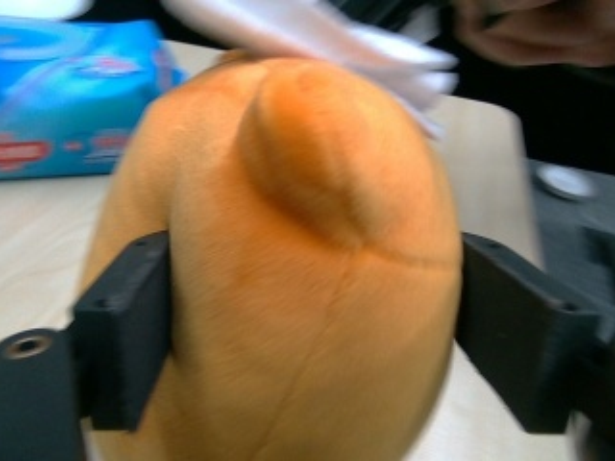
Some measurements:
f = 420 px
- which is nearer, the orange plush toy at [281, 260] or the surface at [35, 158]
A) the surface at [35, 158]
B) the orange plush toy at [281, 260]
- B)
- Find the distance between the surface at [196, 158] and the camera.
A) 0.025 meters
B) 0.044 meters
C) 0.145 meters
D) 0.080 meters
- D)
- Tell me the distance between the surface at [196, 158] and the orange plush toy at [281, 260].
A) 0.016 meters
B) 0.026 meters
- B)
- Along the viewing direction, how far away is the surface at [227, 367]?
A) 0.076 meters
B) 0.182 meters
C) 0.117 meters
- A)
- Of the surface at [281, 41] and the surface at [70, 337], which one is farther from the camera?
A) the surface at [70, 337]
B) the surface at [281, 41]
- B)
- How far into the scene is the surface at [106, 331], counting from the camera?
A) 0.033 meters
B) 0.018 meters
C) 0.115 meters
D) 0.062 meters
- D)
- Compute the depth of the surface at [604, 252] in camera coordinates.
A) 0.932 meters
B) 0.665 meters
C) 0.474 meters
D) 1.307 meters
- D)
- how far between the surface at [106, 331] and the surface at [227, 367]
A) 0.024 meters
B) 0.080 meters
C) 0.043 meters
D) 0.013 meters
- A)
